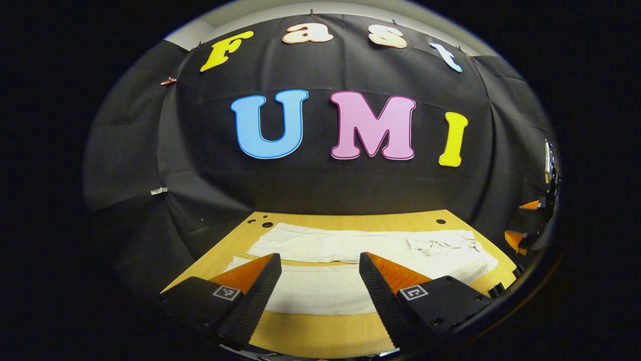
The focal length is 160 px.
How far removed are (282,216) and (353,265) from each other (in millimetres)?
448

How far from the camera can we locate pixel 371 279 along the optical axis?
10.1 cm

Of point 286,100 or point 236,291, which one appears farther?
point 286,100

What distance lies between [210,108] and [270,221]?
2.188ft

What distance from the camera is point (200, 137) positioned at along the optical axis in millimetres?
579

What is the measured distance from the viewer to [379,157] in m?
0.580

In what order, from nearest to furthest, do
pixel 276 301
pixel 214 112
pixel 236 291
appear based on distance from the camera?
pixel 236 291 < pixel 276 301 < pixel 214 112

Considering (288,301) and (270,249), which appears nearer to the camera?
(288,301)

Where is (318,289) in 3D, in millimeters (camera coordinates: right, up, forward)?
(-4, -301, 326)

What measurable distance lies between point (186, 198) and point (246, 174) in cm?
39.2

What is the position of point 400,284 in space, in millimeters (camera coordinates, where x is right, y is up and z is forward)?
(55, -77, 78)

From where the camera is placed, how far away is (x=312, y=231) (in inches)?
23.78

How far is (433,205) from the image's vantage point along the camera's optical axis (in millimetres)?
652

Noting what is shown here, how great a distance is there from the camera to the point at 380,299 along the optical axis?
7.6 cm

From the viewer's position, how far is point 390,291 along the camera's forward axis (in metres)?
0.073

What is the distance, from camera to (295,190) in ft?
2.219

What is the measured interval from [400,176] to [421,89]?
1.403 ft
